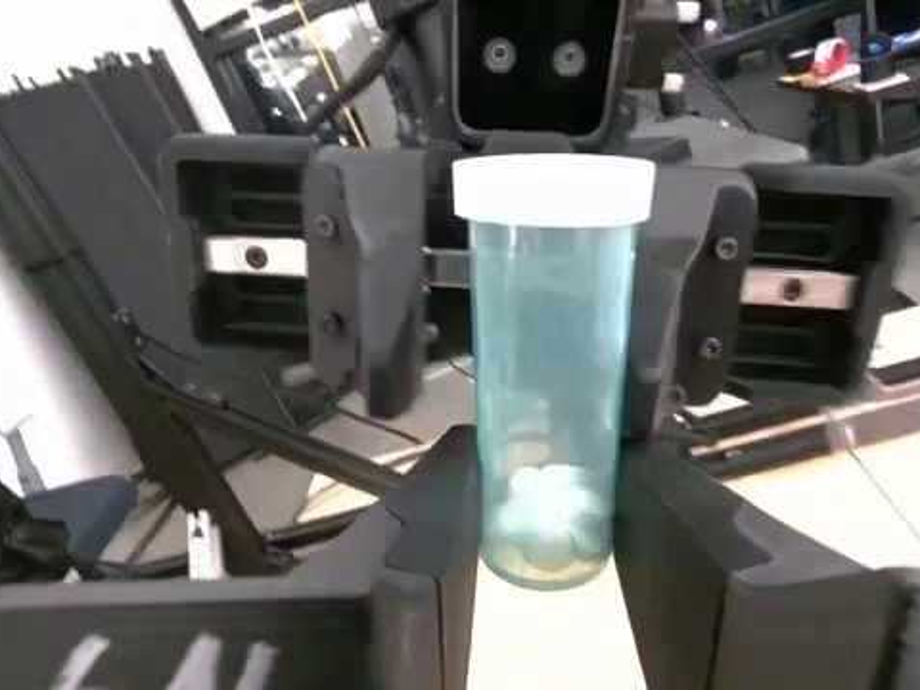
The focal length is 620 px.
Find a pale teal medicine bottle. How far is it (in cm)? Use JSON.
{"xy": [556, 207], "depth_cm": 8.0}
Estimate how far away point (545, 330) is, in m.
0.09
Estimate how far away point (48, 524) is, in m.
0.63
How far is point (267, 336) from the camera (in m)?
0.16
